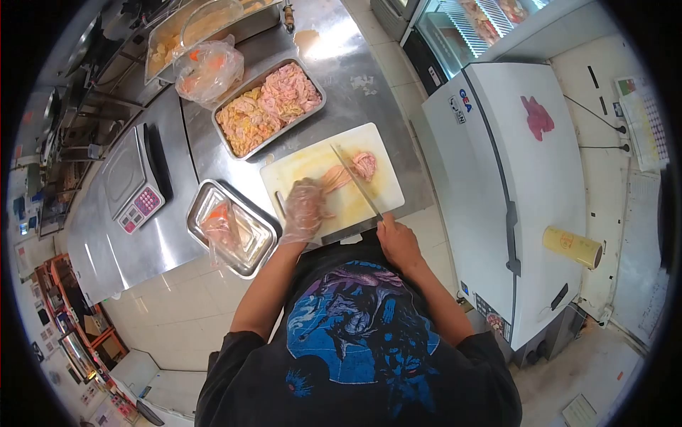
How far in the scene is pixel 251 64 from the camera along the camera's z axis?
0.712 m

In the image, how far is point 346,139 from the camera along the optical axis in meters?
0.566

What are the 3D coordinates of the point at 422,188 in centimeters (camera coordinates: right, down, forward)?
(23.2, -8.9, 59.0)

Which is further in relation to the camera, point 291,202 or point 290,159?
point 290,159

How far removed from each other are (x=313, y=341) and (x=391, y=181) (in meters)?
0.463

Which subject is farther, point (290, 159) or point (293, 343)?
point (290, 159)

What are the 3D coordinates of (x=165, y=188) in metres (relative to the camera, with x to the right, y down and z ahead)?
(-0.615, -0.108, 0.573)

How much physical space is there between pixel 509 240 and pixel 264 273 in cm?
89.3

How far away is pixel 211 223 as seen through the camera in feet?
1.836

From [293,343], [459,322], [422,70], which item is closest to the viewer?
[293,343]

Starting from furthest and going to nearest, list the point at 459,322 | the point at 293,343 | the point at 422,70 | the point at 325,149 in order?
the point at 422,70 > the point at 325,149 > the point at 459,322 > the point at 293,343

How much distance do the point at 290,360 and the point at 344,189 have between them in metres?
0.450

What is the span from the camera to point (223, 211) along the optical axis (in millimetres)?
556

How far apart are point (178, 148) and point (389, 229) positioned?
28.93 inches

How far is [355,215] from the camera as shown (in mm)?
592

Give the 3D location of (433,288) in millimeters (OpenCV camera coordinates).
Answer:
(205, 152, 436)

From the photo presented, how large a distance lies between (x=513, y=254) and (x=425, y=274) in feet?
1.938

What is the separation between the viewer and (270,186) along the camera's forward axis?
59.9cm

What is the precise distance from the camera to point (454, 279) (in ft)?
5.081

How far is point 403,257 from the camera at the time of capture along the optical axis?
1.573ft

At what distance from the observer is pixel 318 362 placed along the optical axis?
0.213m

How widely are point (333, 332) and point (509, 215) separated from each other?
32.19 inches

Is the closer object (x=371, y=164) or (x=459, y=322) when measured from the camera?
(x=459, y=322)
